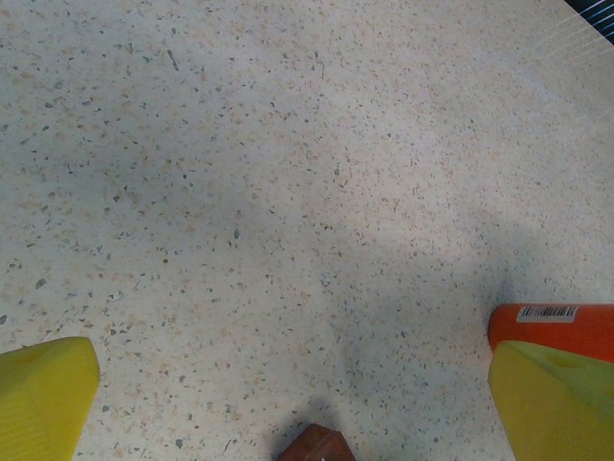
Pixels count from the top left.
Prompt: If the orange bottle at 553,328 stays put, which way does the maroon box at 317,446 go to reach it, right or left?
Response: right

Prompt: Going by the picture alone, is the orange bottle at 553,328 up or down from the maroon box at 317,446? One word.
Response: up

